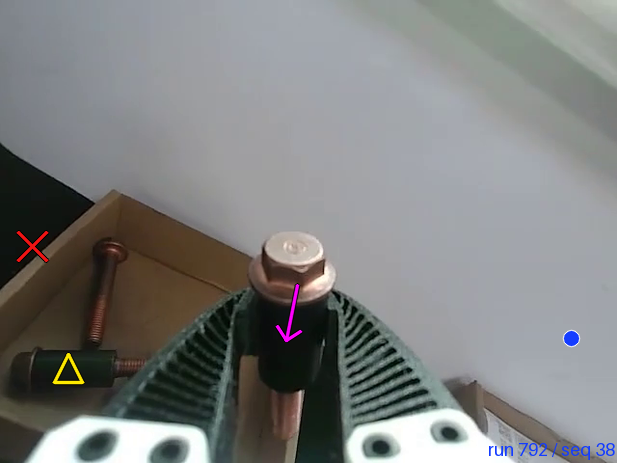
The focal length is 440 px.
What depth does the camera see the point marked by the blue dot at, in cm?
29.6

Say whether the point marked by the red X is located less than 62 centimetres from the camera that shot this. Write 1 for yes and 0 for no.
1

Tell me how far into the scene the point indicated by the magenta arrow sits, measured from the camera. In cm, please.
12.0

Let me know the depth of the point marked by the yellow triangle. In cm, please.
24.3

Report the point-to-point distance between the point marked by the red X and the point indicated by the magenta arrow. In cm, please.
26.4

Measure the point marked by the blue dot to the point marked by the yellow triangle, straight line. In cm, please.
31.5

